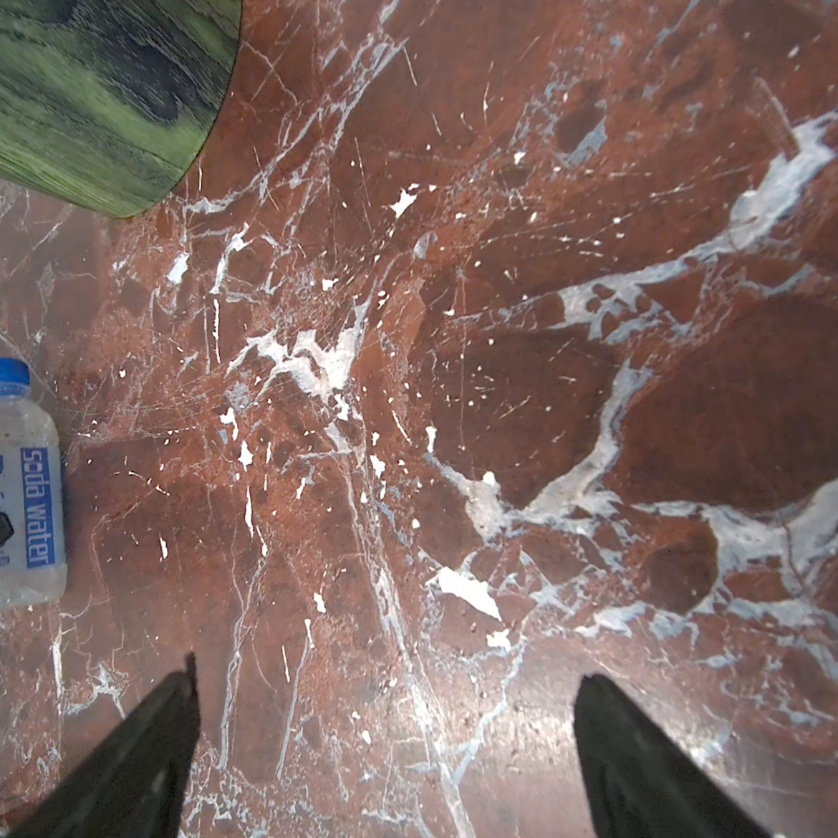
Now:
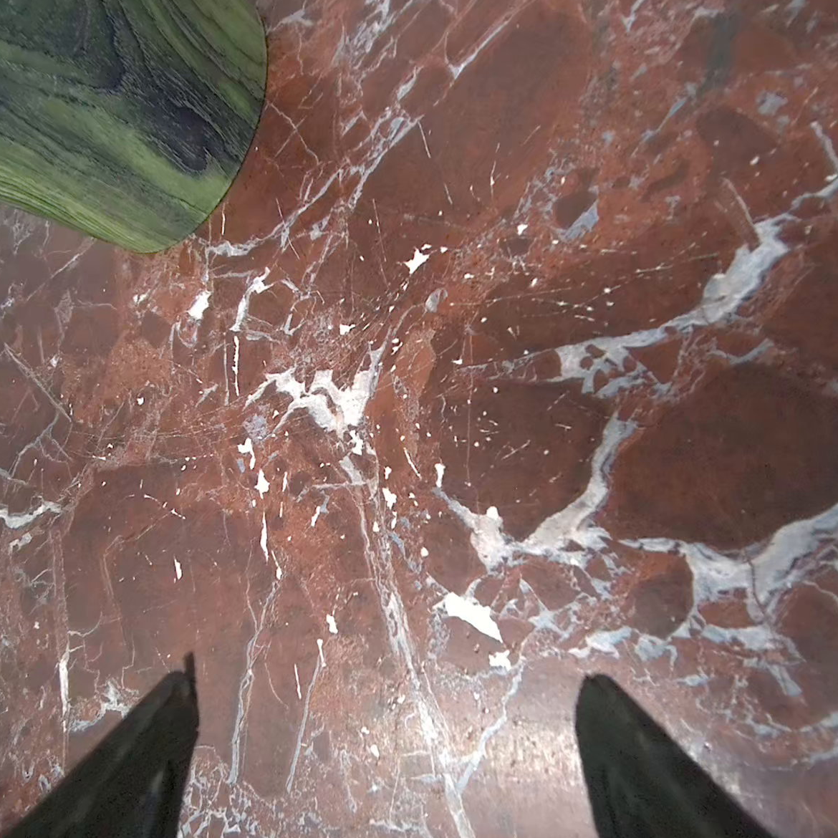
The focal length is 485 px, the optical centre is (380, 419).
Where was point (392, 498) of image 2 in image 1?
[380, 466]
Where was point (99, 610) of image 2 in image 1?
[88, 592]
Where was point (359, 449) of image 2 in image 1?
[345, 414]
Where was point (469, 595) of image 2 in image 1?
[464, 570]
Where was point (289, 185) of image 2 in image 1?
[267, 131]
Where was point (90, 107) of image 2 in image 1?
[40, 45]
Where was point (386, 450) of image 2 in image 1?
[373, 414]
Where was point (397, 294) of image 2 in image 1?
[382, 242]
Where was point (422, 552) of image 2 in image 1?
[413, 524]
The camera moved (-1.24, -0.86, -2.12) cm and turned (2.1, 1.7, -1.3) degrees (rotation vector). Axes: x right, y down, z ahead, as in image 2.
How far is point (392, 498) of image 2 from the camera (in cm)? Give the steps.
Same point in image 1: (380, 466)
Lens distortion: small
With the camera's turn undone = (380, 466) rotated by (-2.1, -1.7, 1.3) degrees = (364, 484)
Shift in x = 364 - 392 = -28 px
Pixels from centre = 364 - 380 = -16 px
Depth = (focal length · move right - pixels from centre · move ahead) / shift = (485 · (-1.24) - (-16) · (-2.12)) / (-28) = (-601.4 - 33.92) / (-28) = -635.32 / (-28) = 22.7 cm
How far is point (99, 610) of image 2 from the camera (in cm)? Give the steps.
Same point in image 1: (88, 592)
Lens distortion: small, but non-square pixels can throw off triangulation
Estimated depth ≈ 33.6 cm
